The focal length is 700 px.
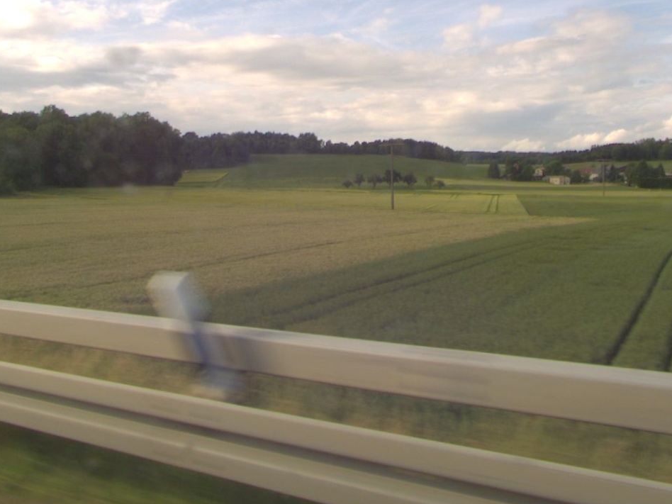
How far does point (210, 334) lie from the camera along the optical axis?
98.2ft

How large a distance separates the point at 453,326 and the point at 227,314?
35.7 ft

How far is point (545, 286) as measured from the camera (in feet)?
147

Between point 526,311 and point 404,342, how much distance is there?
34.4 ft

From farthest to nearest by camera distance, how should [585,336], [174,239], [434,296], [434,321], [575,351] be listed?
[174,239]
[434,296]
[434,321]
[585,336]
[575,351]

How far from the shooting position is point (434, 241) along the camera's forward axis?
72.5 meters

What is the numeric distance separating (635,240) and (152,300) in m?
57.7

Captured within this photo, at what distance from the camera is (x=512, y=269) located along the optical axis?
50.5m

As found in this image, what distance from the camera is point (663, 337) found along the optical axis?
32.1 m

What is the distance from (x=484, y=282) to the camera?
45.1m

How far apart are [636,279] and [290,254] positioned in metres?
26.6

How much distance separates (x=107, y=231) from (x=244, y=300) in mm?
43117

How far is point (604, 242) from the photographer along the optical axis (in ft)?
238

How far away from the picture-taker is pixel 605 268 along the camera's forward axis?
53183 mm

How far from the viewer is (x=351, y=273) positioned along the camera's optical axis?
48905 mm

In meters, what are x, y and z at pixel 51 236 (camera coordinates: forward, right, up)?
(69.98, -29.36, 1.53)

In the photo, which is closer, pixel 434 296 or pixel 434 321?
pixel 434 321

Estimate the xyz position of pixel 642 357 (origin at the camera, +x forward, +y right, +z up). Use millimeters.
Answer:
(28559, 11995, -3941)

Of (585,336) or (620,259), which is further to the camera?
(620,259)

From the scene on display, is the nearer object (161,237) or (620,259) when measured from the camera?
(620,259)

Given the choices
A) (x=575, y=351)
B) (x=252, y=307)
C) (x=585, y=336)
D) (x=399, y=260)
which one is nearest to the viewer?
(x=575, y=351)

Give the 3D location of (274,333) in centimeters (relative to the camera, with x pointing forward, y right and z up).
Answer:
(3079, -274, -341)

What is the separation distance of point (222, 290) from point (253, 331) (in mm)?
12859
